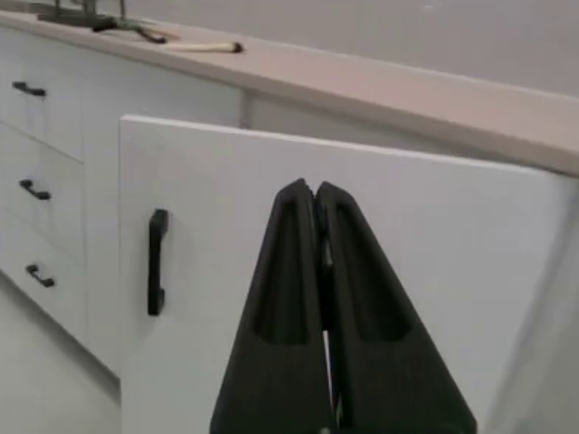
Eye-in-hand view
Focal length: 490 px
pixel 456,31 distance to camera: 860 millimetres
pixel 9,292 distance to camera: 1355 millimetres
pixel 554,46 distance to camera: 771 millimetres
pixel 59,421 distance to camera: 970 millimetres
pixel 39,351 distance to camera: 1145 millimetres
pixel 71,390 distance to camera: 1051 millimetres
